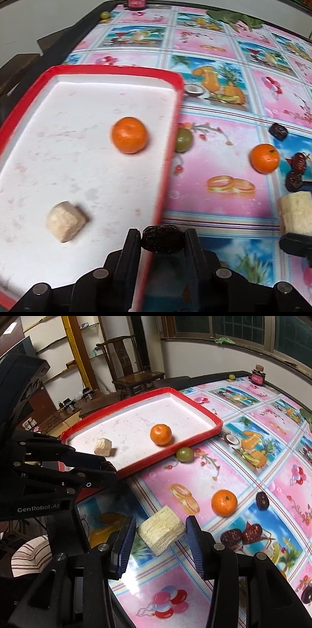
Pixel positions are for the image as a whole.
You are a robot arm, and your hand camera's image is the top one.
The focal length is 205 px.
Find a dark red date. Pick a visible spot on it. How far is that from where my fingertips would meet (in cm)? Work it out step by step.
Where the fingertips would meet: pixel (161, 235), depth ≈ 13.1 cm
Dark red date: pixel (162, 238), depth ≈ 11.7 cm
Forward = object depth - fingertip depth = 11.7 - 13.1 = -1.4 cm
Right of the fingertips ≈ 0.1 cm
Down from the fingertips ≈ -0.2 cm
Total distance = sqrt(forward^2 + right^2 + down^2) = sqrt((-1.4)^2 + 0.1^2 + (-0.2)^2) = 1.4 cm
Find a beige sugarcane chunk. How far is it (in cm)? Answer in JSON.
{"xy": [66, 221], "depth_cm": 14.4}
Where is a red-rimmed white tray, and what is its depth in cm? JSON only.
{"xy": [6, 177], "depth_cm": 19.0}
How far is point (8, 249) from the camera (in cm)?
15.5
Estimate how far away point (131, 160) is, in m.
0.205
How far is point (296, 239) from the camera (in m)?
0.104
